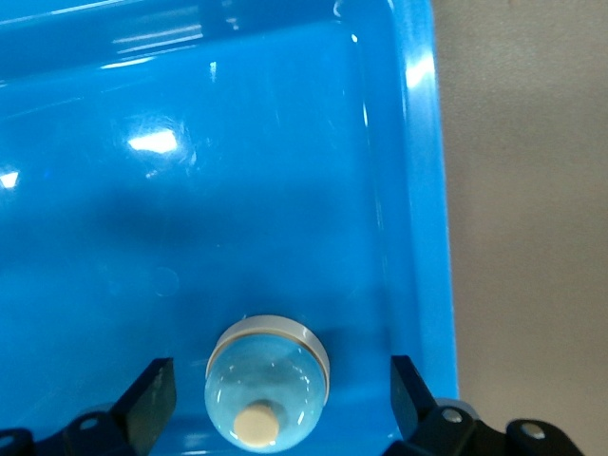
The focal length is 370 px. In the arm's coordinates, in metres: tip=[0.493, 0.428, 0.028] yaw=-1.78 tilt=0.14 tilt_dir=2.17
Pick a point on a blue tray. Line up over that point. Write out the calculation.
Blue tray: at (216, 161)
Where the gripper would land: (282, 359)
Gap right in the image ≈ -0.033 m
Gap up in the image ≈ 0.088 m
Image right, in the arm's axes = (cos(yaw), sin(yaw)) = (cos(-1.78), sin(-1.78)) = (-0.208, -0.978)
Image up, in the arm's axes = (-sin(yaw), cos(yaw)) = (0.978, -0.208)
Move = gap right × image right + gap up × image up = -0.033 × (-0.208, -0.978) + 0.088 × (0.978, -0.208) = (0.093, 0.014) m
Goal = tip + move = (0.493, 0.428) + (0.093, 0.014) = (0.586, 0.442) m
Length of the move = √(0.093² + 0.014²) = 0.094 m
Lined up already (within 0.02 m)? 0.094 ≥ 0.02, so no
